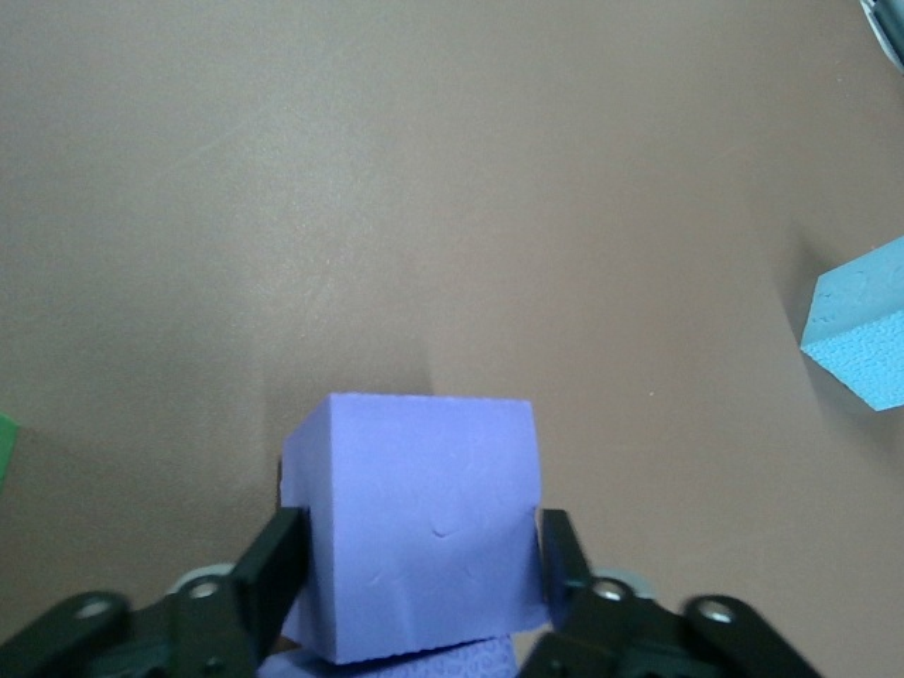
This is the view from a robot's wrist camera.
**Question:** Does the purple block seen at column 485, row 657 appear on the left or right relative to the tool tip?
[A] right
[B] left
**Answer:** [A] right

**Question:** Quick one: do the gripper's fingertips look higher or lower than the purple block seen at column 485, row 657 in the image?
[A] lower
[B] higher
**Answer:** [B] higher

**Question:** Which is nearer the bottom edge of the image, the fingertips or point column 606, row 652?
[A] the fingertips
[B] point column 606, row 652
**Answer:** [B] point column 606, row 652

